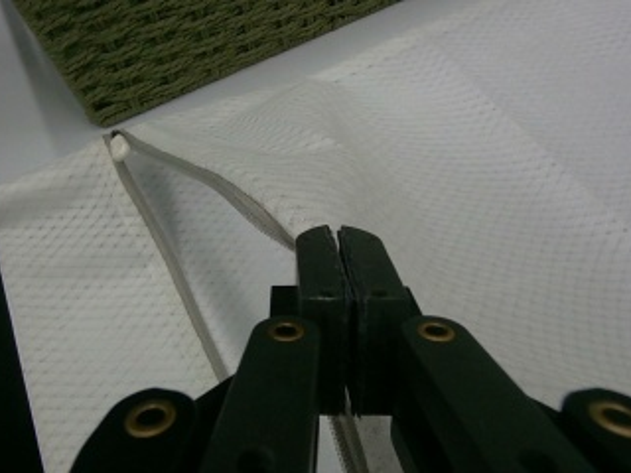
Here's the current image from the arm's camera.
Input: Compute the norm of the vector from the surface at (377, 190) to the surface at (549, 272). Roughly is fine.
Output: roughly 10cm
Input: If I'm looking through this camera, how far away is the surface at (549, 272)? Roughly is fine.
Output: roughly 22cm
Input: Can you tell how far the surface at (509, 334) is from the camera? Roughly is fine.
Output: roughly 21cm
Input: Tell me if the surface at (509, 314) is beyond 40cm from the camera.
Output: no
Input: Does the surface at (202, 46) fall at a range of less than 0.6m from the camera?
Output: yes
